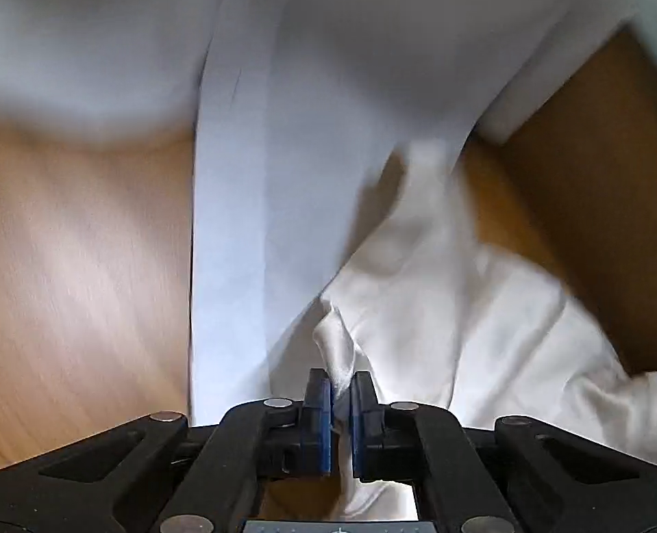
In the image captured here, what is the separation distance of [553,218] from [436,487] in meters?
0.325

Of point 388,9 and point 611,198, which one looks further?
point 611,198

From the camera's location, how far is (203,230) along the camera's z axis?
193 millimetres

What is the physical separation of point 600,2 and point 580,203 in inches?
6.00

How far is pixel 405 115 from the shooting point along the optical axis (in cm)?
25.0

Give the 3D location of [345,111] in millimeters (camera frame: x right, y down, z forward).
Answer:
(8, -73, 231)

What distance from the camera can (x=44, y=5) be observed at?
0.557 ft

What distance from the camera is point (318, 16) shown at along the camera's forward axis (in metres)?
0.208

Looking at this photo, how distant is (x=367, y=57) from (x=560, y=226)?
20.9 cm

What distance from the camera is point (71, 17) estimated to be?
0.176 meters

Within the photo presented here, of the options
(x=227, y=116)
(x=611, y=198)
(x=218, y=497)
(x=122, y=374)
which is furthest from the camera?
(x=611, y=198)

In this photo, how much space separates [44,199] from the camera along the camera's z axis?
162 millimetres

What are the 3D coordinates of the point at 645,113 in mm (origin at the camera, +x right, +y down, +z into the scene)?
(203, -96, 268)

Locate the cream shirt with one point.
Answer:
(454, 300)

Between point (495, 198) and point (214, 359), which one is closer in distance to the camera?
point (214, 359)

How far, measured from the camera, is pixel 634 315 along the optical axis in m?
0.344

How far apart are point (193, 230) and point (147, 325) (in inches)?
1.63

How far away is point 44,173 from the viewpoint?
164 millimetres
